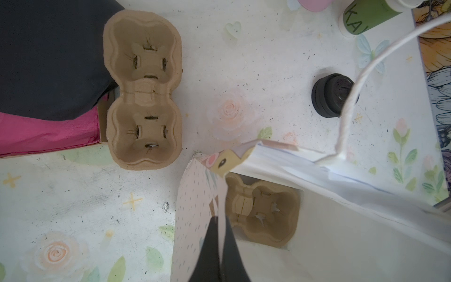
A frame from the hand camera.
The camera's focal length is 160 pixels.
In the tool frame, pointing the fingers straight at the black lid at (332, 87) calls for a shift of 24.0 centimeters right and 2.4 centimeters up.
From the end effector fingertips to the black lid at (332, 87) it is 36.4 centimeters.
